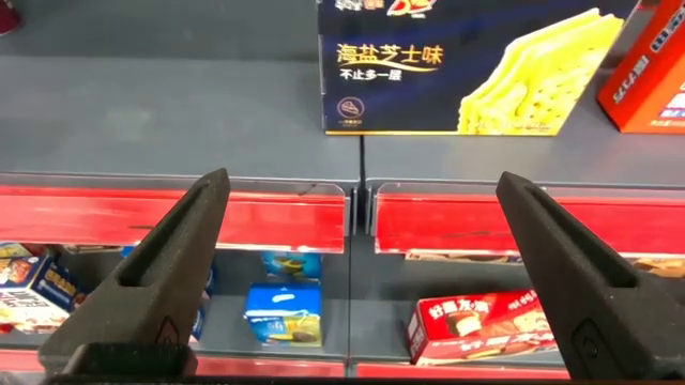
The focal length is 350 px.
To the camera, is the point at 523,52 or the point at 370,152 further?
the point at 370,152

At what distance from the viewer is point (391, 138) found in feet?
0.779

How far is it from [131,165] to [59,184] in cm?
4.4

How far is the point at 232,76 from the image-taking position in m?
0.304

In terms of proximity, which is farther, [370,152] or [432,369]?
[432,369]

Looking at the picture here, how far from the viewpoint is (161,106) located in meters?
0.274

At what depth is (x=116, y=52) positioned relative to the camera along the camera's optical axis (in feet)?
1.088

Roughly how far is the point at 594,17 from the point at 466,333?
37.4 cm

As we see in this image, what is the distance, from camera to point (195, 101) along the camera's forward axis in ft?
0.917

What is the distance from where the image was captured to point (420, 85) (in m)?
0.211

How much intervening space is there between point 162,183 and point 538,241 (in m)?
0.214

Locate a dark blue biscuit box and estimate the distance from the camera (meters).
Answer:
[460,64], 0.200 meters

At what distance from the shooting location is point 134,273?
75mm

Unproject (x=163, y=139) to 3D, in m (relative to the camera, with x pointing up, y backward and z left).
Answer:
(0.038, -0.248, 0.126)

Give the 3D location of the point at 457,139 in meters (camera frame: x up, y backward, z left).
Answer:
(0.035, -0.235, -0.078)

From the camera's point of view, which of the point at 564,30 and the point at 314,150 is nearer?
the point at 564,30

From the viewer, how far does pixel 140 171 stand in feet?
0.750

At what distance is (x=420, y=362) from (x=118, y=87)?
48.3 centimetres
